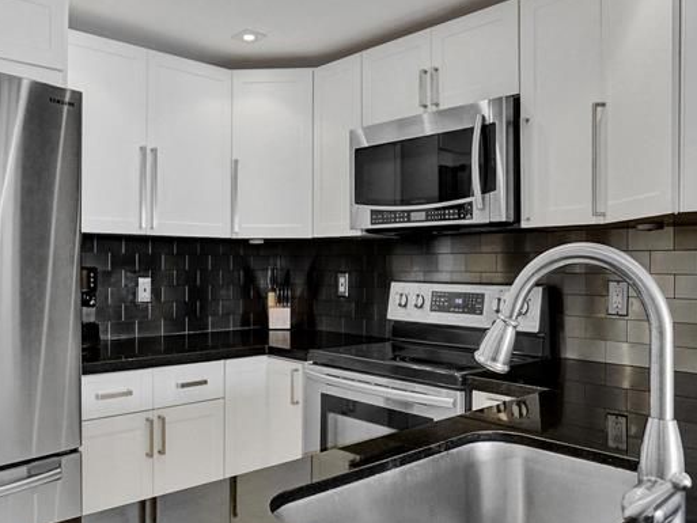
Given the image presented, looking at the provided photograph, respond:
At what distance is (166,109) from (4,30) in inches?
35.2

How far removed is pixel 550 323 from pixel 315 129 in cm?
149

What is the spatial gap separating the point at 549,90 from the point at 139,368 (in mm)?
1943

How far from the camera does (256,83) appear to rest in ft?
10.5

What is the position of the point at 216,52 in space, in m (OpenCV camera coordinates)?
(-0.71, -1.12, 3.21)

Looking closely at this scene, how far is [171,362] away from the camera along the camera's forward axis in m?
2.59

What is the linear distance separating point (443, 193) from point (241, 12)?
3.96ft

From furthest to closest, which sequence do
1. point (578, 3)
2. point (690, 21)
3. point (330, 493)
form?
point (578, 3) > point (690, 21) > point (330, 493)

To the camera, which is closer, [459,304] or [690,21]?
[690,21]

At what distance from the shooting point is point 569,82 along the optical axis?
231 centimetres

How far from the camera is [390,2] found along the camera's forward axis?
2666 mm

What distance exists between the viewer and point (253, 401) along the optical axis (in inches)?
115

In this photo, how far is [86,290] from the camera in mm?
2731

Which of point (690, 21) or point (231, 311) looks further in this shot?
point (231, 311)

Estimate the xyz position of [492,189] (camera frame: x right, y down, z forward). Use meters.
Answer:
(0.54, -0.28, 2.44)

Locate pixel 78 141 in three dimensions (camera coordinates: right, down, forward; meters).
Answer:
(-0.95, -0.42, 2.04)

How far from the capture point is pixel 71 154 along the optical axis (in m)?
2.01

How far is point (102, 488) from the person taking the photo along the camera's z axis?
2.33 metres

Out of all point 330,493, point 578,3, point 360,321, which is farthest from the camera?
point 360,321

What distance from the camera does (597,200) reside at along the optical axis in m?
2.21

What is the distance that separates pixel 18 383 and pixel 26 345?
122mm

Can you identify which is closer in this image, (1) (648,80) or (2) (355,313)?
(1) (648,80)

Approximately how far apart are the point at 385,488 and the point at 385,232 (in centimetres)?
191
